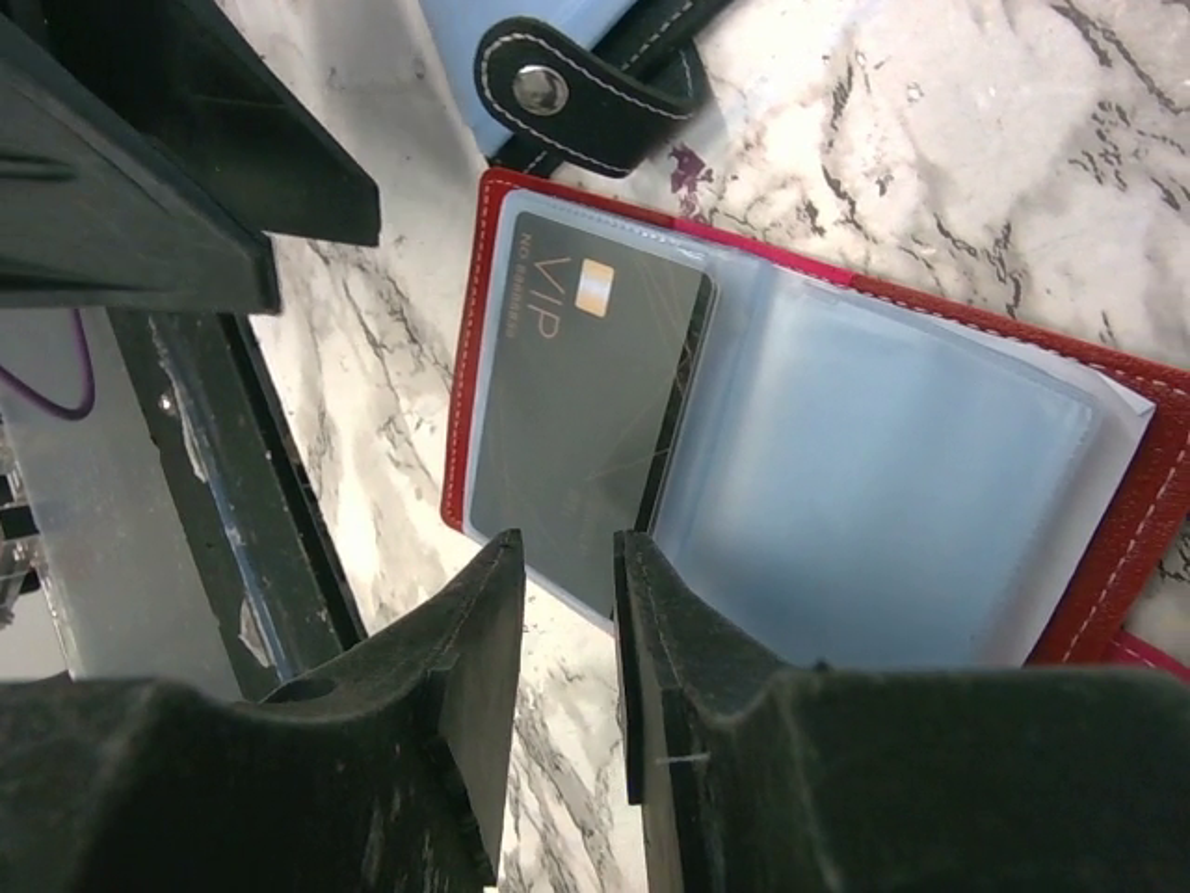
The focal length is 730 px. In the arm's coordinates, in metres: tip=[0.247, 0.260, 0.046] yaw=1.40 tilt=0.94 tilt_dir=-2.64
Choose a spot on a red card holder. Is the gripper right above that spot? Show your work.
Red card holder: at (1142, 519)
Where the gripper would land: (635, 524)
Offset right in the picture ≈ 0.091 m
Offset up in the picture ≈ 0.016 m
Picture right, in the arm's axes = (cos(yaw), sin(yaw)) = (cos(1.40), sin(1.40)) = (0.170, 0.985)
Picture up, in the arm's axes = (-sin(yaw), cos(yaw)) = (-0.985, 0.170)
Move = offset right · picture right + offset up · picture up = 0.091 · (0.170, 0.985) + 0.016 · (-0.985, 0.170) = (0.000, 0.092) m
Goal = tip + move = (0.247, 0.260) + (0.000, 0.092) = (0.247, 0.352) m
Distance to move = √(0.000² + 0.092²) = 0.092 m
Lined up (within 0.02 m)? 0.092 ≥ 0.02, so no
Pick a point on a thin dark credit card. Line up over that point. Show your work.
Thin dark credit card: at (601, 317)
Where the gripper would land: (635, 524)
Offset right in the picture ≈ -0.008 m
Offset up in the picture ≈ 0.046 m
Picture right, in the arm's axes = (cos(yaw), sin(yaw)) = (cos(1.40), sin(1.40)) = (0.170, 0.985)
Picture up, in the arm's axes = (-sin(yaw), cos(yaw)) = (-0.985, 0.170)
Move = offset right · picture right + offset up · picture up = -0.008 · (0.170, 0.985) + 0.046 · (-0.985, 0.170) = (-0.047, 0.000) m
Goal = tip + move = (0.247, 0.260) + (-0.047, 0.000) = (0.200, 0.260) m
Distance to move = √((-0.047)² + 0.000²) = 0.047 m
Already lined up (within 0.02 m)? 0.047 ≥ 0.02, so no
